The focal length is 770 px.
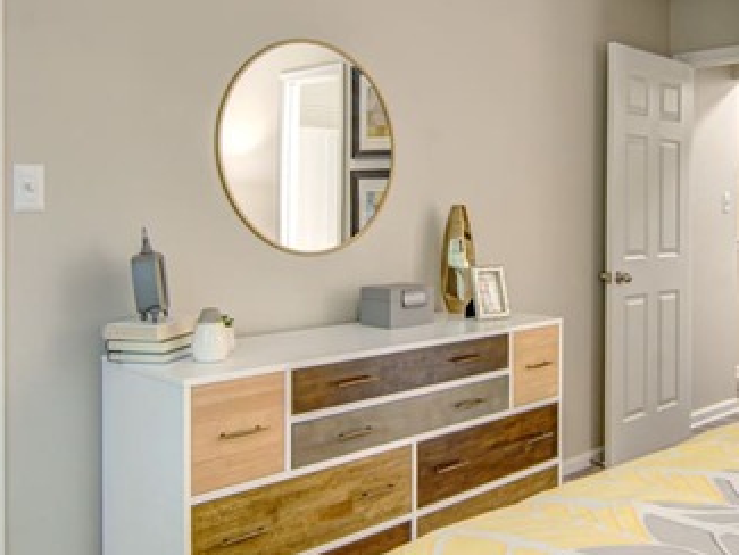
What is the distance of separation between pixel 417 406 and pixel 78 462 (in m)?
0.97

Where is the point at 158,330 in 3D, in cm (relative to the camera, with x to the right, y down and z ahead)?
(-54, 13, 212)

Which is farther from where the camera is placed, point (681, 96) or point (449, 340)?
point (681, 96)

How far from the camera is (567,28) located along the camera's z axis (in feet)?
11.8

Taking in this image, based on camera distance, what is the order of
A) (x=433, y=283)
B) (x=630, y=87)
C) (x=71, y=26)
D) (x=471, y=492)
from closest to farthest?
(x=71, y=26), (x=471, y=492), (x=433, y=283), (x=630, y=87)

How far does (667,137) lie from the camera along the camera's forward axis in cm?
396

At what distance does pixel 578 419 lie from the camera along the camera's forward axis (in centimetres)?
375

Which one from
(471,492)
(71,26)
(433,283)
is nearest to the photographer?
(71,26)

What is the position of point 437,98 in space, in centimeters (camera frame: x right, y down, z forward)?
(28, -73, 309)

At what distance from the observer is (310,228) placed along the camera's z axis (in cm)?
274

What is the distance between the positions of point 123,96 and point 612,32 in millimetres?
2578

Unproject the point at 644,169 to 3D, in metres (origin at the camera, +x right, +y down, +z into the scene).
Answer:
(1.43, -0.56, 3.84)

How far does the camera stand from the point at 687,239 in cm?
412

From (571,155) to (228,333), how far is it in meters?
2.13

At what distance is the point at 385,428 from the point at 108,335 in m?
0.83

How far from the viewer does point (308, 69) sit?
2.69 metres

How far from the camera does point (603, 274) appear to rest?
3786 millimetres

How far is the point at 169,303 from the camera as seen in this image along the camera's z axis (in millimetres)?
2252

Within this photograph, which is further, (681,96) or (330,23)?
(681,96)

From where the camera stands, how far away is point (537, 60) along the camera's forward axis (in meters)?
3.47

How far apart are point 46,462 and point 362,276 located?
3.85 feet

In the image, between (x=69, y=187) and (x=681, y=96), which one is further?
(x=681, y=96)

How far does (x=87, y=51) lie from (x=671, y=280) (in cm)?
310
